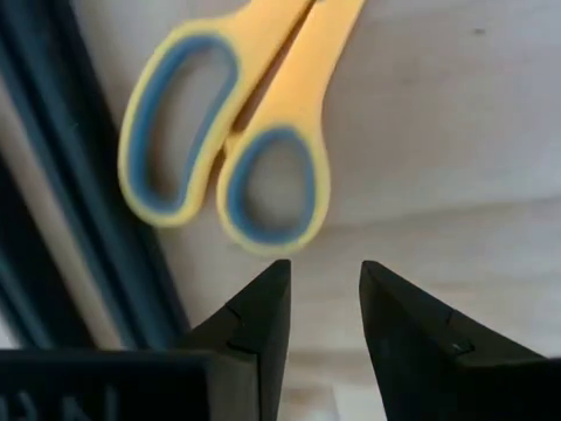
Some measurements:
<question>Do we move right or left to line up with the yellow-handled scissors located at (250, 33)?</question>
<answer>It's left for the yellow-handled scissors located at (250, 33).</answer>
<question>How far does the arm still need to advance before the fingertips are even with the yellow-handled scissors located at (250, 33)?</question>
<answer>Roughly 23mm.</answer>
